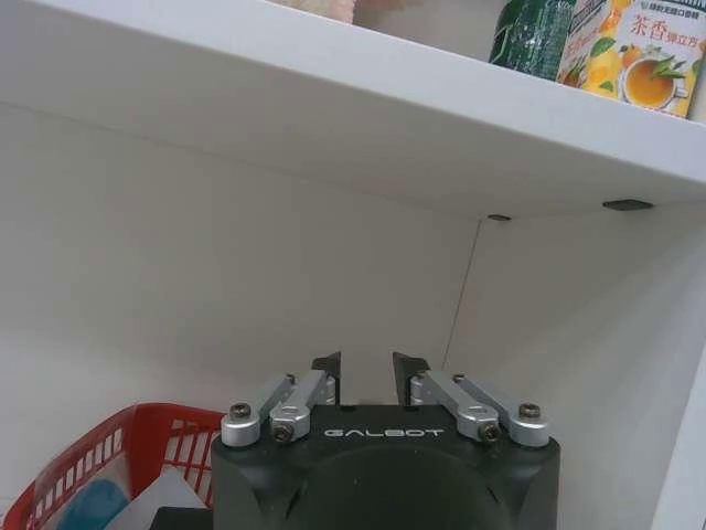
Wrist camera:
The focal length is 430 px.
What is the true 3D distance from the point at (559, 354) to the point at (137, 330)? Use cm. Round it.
Around 32 centimetres.
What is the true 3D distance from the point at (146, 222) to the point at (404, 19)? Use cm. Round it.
Around 27 centimetres.
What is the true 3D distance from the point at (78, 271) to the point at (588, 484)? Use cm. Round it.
Around 38 centimetres.
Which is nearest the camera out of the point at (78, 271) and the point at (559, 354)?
The point at (559, 354).
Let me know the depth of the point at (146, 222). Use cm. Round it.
Around 36 centimetres.
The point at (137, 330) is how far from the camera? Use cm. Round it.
Around 36 centimetres.
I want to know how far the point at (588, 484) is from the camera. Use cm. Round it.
Around 18 centimetres.
